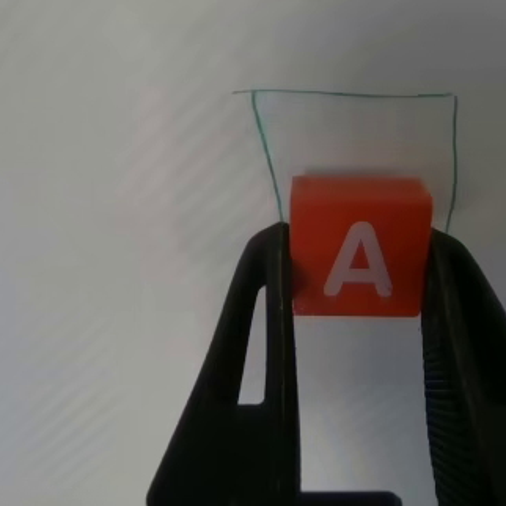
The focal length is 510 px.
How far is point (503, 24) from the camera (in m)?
0.112
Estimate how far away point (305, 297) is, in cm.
11.3
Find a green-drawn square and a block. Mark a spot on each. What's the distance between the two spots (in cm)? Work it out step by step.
Green-drawn square: at (349, 98), depth ≈ 11.9 cm
Block: at (359, 219), depth ≈ 10.5 cm
Difference in the image plane ≈ 3.0 cm
Depth difference = 11.9 - 10.5 = 1.4 cm
Distance = √(difference in the image plane² + depth difference²) = √(3.0² + 1.4²) = 3.3 cm
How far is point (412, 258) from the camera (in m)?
0.109
